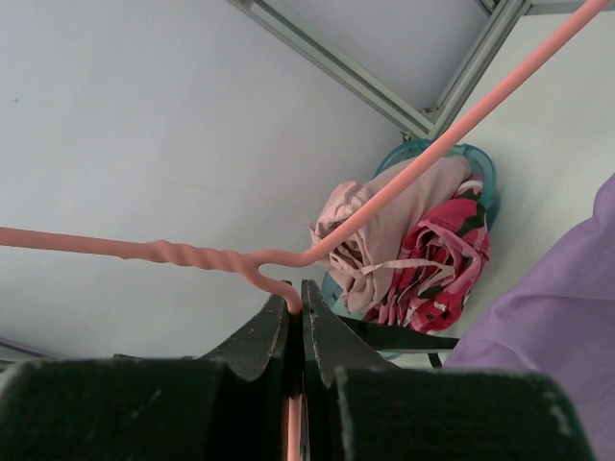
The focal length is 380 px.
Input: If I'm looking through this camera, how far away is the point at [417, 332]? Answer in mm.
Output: 276
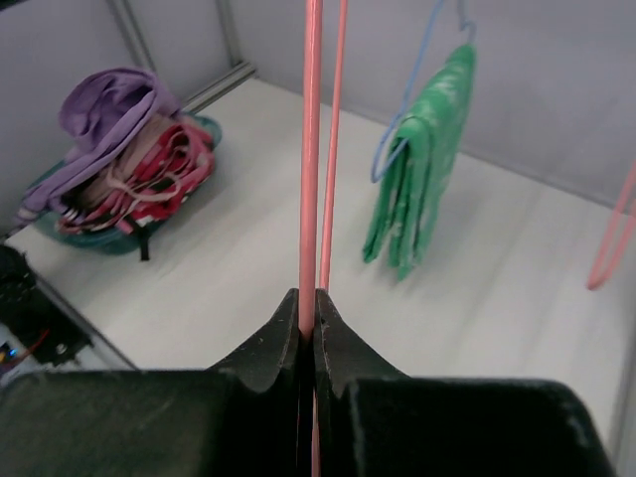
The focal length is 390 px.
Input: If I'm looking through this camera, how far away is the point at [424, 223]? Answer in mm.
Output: 535
